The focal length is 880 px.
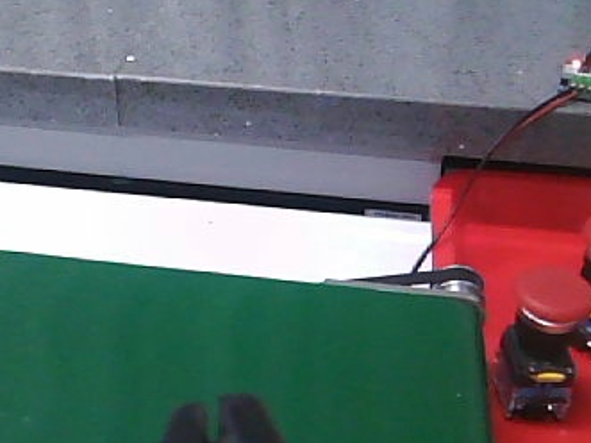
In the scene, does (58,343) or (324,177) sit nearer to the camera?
(58,343)

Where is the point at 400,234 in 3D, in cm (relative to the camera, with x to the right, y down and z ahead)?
(7.1, 0.9, 60.4)

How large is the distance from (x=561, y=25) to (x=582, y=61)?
0.099 m

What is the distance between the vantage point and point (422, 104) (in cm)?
56.3

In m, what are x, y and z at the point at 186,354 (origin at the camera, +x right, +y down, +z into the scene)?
(-0.050, 0.062, 0.405)

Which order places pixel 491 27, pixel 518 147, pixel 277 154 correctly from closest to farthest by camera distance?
pixel 518 147, pixel 277 154, pixel 491 27

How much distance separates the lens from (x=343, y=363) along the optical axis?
40.6cm

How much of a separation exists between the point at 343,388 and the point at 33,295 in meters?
0.162

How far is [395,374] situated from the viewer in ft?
1.319

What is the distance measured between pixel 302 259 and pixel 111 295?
173 millimetres

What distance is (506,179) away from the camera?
1.959ft

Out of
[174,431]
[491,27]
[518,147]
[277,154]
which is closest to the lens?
[174,431]

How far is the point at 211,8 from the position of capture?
67.6 cm

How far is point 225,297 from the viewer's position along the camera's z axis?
1.437ft

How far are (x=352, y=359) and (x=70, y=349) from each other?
131 mm

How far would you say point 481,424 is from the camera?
38.0cm

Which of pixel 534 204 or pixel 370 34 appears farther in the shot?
pixel 370 34

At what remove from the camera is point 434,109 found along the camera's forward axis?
565mm

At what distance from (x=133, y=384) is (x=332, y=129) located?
254 mm

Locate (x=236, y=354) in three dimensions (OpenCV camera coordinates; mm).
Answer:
(-27, 62, 406)

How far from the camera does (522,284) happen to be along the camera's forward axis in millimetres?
445

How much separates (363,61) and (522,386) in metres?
0.251

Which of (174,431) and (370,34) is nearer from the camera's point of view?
(174,431)
